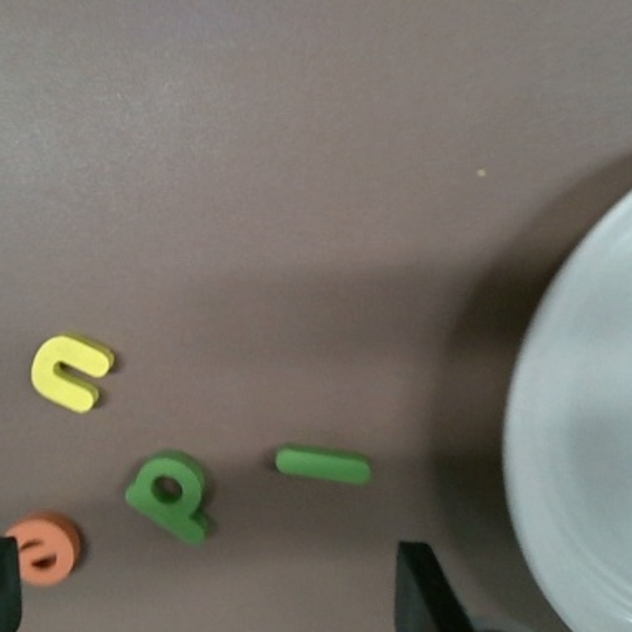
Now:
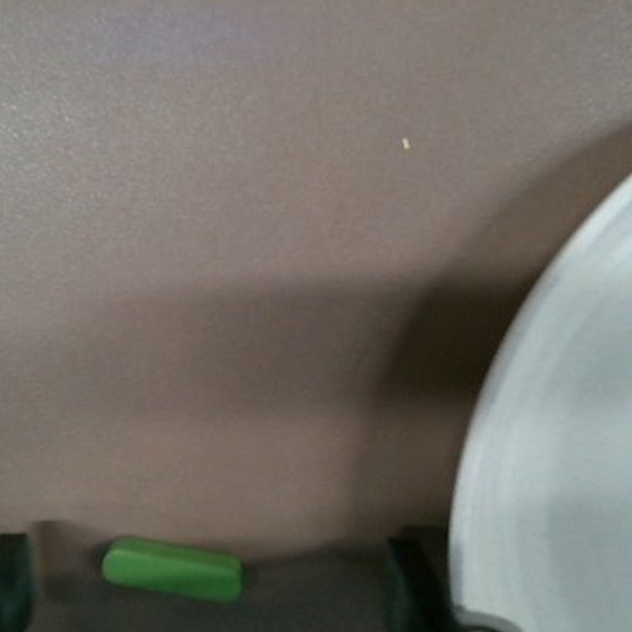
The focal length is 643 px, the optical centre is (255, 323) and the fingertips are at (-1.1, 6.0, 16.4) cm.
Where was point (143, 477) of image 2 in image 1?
[300, 401]
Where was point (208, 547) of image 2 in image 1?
[344, 448]
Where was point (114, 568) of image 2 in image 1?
[284, 463]
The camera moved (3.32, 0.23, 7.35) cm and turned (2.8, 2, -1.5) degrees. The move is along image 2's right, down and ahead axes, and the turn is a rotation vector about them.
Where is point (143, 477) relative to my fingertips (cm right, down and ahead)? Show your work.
Same point in image 1: (300, 401)
Lens distortion: small
Without the rotation = (300, 401) rotated by (-2.8, -2, 1.5) degrees = (275, 434)
Disparity in x = 275 - 143 = 132 px
Pixels from centre = 275 - 255 = 20 px
Depth = (focal length * move right - pixels from centre * move ahead) / disparity = (643 * 3.32 - 20 * 7.35) / 132 = (2134.76 - 147) / 132 = 1987.76 / 132 = 15.1 cm
Right of the camera = (x - centre x) * depth / focal length = (143 - 255) * 15.1 / 643 = -2.6 cm
Down from the camera = (y - centre y) * depth / focal length = (477 - 323) * 15.1 / 643 = 3.6 cm
Offset = (right, down, depth) - fingertips = (-2.6, 3.6, 15.1) - (-1.1, 6.0, 16.4) = (-1.5, -2.4, -1.3) cm
Is that point where the fingertips would close? no
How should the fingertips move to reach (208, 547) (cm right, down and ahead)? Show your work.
Same point in image 1: (344, 448)
Lens distortion: small
Without the rotation = (344, 448) rotated by (-2.8, -2, 1.5) degrees = (318, 482)
Disparity in x = 318 - 208 = 110 px
Pixels from centre = 318 - 255 = 63 px
Depth = (focal length * move right - pixels from centre * move ahead) / disparity = (643 * 3.32 - 63 * 7.35) / 110 = (2134.76 - 463.05) / 110 = 1671.71 / 110 = 15.2 cm
Right of the camera = (x - centre x) * depth / focal length = (208 - 255) * 15.2 / 643 = -1.1 cm
Down from the camera = (y - centre y) * depth / focal length = (547 - 323) * 15.2 / 643 = 5.3 cm
Offset = (right, down, depth) - fingertips = (-1.1, 5.3, 15.2) - (-1.1, 6.0, 16.4) = (0.0, -0.7, -1.2) cm
Is that point where the fingertips would close? yes
